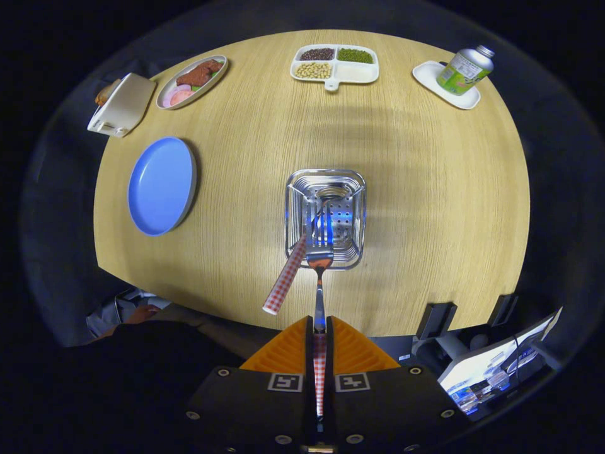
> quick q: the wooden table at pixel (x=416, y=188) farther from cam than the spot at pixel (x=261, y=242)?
No
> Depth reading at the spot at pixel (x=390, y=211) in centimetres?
Around 26.7cm
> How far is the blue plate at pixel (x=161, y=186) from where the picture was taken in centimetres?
Around 32.9cm
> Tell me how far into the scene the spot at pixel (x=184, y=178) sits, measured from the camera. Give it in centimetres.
Around 31.3cm
